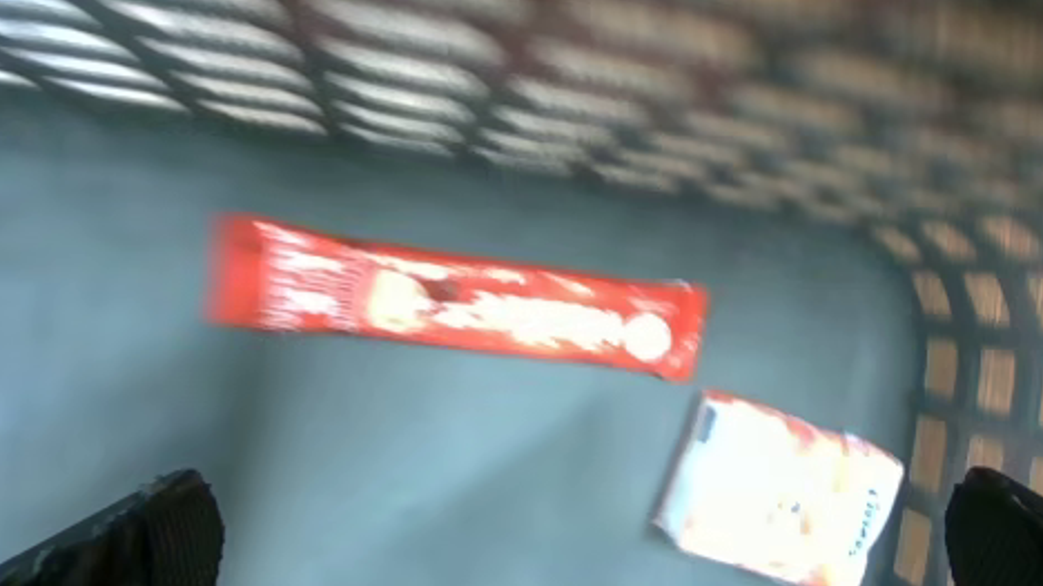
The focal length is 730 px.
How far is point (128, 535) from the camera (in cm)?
7.7
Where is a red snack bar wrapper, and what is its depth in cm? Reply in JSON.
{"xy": [306, 281], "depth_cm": 22.2}
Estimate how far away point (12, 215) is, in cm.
20.4
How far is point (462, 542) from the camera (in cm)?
24.3
